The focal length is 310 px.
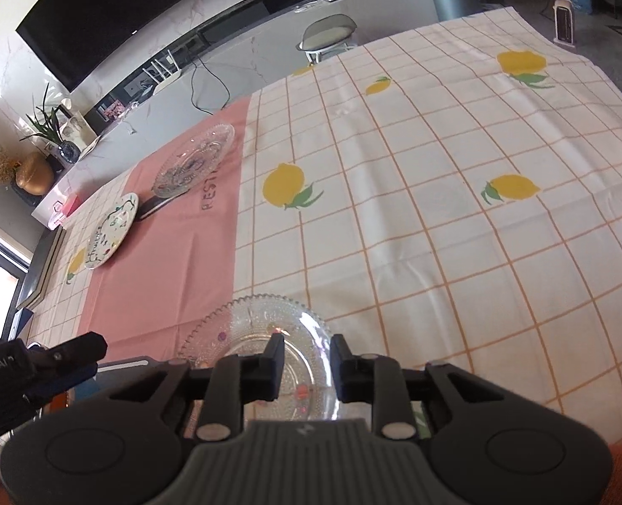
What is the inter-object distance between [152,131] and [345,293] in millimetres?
1841

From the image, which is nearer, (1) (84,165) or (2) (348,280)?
(2) (348,280)

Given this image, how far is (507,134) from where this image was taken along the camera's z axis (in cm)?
24.4

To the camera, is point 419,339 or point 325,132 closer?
point 419,339

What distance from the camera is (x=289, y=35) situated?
51.46 inches

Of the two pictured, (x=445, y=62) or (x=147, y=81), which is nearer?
(x=445, y=62)

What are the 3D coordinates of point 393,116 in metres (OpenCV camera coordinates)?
(0.090, -0.150, 0.317)

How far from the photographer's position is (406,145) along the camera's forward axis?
0.285 meters

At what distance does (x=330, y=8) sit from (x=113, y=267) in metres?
1.507

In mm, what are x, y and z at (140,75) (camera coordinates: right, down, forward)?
(-1029, -1094, 1510)

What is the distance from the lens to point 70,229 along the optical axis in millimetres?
606

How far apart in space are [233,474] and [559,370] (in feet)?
0.622

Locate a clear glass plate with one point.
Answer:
(261, 333)

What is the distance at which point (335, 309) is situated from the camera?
22.4 centimetres

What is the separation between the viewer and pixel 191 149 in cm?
47.1

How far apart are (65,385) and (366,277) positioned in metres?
0.233

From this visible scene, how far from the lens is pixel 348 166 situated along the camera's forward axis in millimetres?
300

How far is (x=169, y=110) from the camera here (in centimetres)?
153.1

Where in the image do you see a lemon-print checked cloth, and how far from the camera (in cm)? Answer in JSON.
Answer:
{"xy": [438, 194], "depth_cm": 24.0}
